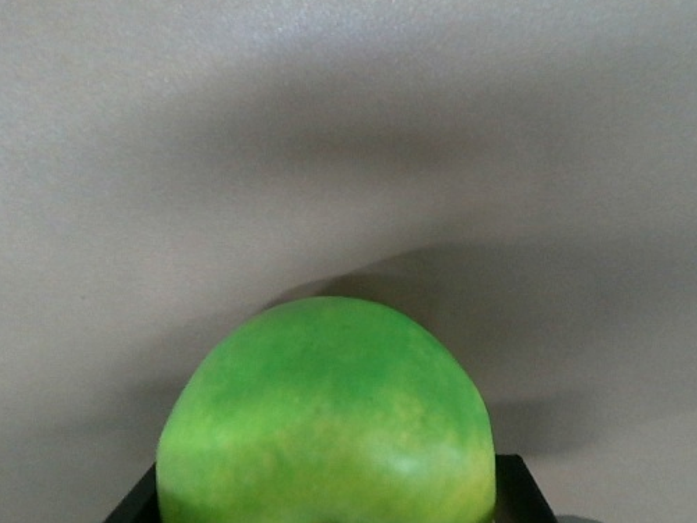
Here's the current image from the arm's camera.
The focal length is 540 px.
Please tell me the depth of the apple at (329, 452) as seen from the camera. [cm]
Looks like 10.3 centimeters.

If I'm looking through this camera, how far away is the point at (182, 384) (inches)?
About 7.1 inches from the camera.

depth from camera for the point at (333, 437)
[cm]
Around 10.4 centimeters.

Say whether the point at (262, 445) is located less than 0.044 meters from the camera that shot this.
no

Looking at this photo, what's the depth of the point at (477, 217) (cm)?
It's 14.8 centimeters away.

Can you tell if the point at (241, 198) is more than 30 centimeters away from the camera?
no

